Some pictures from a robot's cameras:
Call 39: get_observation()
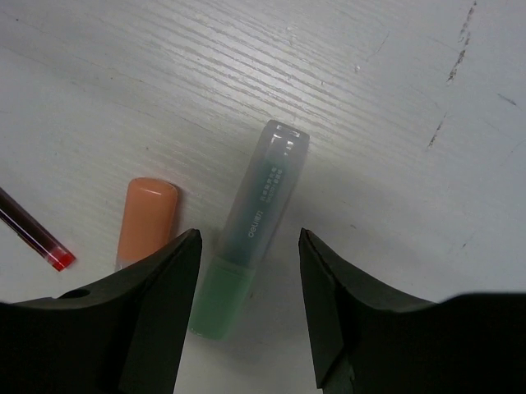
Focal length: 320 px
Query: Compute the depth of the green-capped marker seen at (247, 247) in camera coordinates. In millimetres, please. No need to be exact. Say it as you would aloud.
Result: One hundred sixty-one millimetres.
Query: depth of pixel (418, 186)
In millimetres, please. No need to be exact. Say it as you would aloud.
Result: One hundred sixty-eight millimetres.
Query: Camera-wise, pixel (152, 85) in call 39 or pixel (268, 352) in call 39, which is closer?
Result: Pixel (152, 85) in call 39.
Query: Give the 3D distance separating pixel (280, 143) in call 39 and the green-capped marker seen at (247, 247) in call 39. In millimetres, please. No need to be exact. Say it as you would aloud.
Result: Fifty-four millimetres.
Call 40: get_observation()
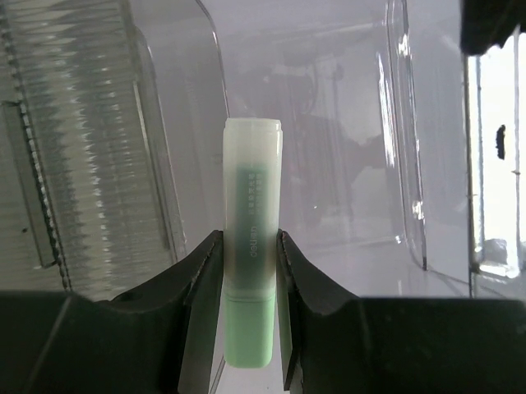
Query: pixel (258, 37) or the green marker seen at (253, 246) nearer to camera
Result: The green marker seen at (253, 246).
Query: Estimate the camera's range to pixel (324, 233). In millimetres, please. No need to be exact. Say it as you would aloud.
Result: Three hundred fifteen millimetres.
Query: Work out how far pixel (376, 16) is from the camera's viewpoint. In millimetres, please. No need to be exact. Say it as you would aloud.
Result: Two hundred ninety-two millimetres.
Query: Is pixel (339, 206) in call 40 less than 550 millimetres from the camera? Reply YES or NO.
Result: YES.
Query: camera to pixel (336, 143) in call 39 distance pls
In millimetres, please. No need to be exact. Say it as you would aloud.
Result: One hundred sixty-three millimetres.
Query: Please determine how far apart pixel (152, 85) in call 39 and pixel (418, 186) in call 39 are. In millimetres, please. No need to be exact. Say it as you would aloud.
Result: One hundred forty-five millimetres.
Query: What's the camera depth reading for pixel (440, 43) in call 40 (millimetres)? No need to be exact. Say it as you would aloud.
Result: Three hundred sixteen millimetres.
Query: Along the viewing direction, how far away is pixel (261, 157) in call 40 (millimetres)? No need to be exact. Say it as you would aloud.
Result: One hundred twenty-six millimetres.
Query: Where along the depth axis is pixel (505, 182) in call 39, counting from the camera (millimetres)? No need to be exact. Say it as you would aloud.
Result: One hundred sixty-seven millimetres.
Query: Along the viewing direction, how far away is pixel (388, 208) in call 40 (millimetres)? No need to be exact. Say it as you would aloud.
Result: Three hundred thirteen millimetres.
